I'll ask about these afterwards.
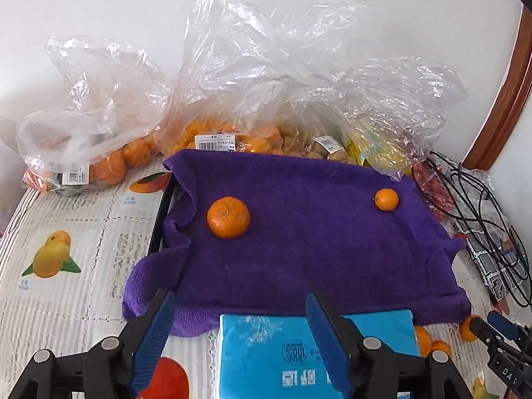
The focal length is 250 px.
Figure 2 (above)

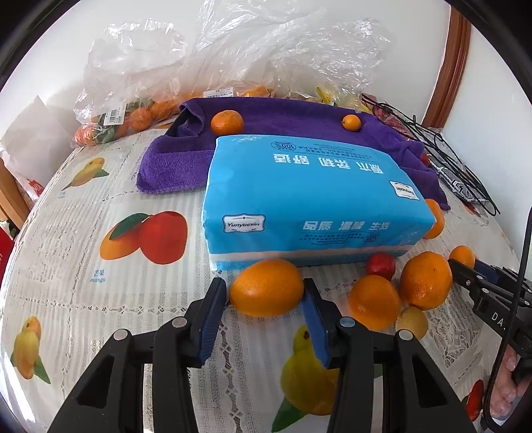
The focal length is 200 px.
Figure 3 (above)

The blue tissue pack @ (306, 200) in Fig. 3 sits 0.098 m from the camera.
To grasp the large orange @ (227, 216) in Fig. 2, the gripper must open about 0.044 m.
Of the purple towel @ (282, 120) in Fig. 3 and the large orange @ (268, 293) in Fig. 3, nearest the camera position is the large orange.
